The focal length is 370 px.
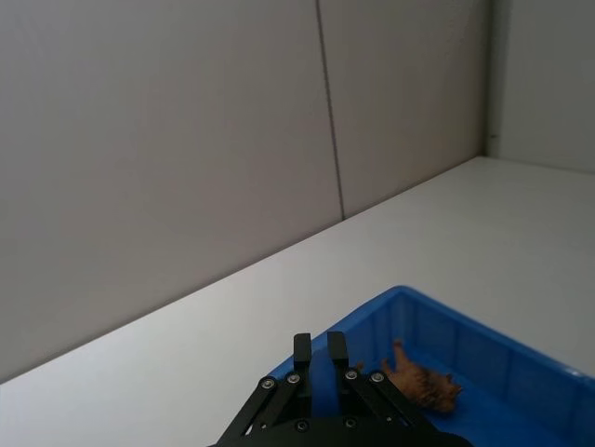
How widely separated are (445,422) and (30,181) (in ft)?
1.53

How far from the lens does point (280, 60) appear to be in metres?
0.52

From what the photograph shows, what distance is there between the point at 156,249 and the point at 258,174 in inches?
6.99

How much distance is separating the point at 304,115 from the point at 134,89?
9.63 inches

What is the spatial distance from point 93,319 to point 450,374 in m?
0.42

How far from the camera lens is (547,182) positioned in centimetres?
68.9

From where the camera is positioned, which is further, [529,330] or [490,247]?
[490,247]

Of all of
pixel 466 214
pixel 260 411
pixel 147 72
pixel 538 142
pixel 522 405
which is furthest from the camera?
pixel 538 142

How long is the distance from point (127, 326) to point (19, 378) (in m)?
0.12

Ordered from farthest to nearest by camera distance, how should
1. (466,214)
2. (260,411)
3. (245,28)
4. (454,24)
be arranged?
(454,24), (466,214), (245,28), (260,411)

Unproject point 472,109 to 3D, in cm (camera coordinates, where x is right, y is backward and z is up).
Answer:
(37.9, -79.5, 23.7)

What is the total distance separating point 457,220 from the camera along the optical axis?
611mm

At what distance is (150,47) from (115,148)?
122 millimetres

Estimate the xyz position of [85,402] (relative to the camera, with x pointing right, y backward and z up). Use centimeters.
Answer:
(-22.0, -37.3, -19.0)

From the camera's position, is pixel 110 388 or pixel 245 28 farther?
pixel 245 28

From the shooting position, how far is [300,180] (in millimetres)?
594

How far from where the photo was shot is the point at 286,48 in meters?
0.52

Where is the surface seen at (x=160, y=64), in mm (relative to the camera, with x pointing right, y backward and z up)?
(-164, -430, 181)

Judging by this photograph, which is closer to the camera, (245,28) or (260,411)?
(260,411)

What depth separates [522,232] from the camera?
1.815 feet

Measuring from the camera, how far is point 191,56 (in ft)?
1.47

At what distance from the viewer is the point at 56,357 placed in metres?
0.45

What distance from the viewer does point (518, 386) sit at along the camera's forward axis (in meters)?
0.29
